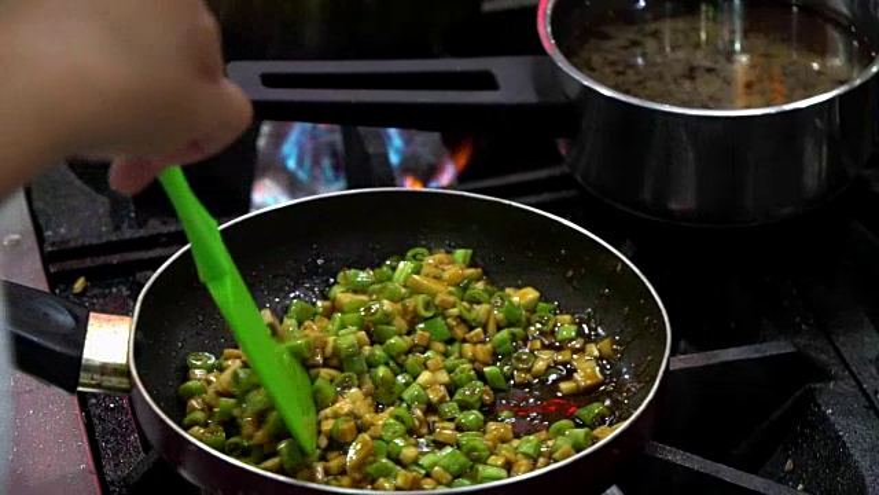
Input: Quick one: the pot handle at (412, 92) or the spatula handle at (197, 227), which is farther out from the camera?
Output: The pot handle
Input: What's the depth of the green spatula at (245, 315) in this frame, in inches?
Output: Approximately 31.8 in
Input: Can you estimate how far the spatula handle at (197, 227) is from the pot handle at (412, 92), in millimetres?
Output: Approximately 203 mm
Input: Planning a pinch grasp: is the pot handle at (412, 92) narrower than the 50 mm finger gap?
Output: Yes
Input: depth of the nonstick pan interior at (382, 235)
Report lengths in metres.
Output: Approximately 0.950 m
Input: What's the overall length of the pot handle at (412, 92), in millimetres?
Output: Approximately 180 mm
